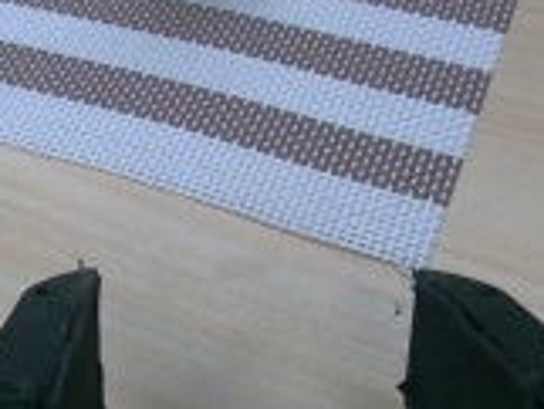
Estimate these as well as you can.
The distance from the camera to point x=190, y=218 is 13.8 centimetres.
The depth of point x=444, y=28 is 16.3 centimetres.
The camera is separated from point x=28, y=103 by 15.4 centimetres.
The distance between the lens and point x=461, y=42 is 16.1 centimetres.
